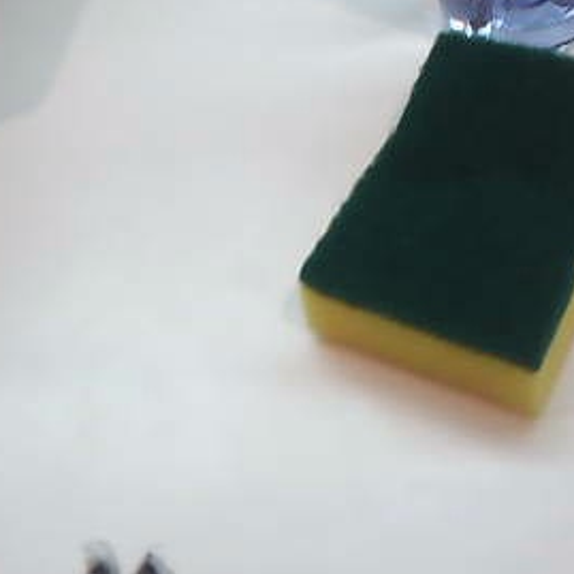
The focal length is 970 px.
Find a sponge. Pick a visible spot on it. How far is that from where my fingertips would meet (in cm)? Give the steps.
Where the fingertips would meet: pixel (130, 573), depth ≈ 9.6 cm
Sponge: pixel (453, 267), depth ≈ 26.1 cm
Forward = object depth - fingertip depth = 26.1 - 9.6 = 16.5 cm
Right of the fingertips ≈ 7.1 cm
Down from the fingertips ≈ -1.8 cm
Distance = √(forward² + right² + down²) = √(16.5² + 7.1² + (-1.8)²) = 18.1 cm
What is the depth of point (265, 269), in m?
0.31
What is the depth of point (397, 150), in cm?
28.9
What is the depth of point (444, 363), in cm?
26.0
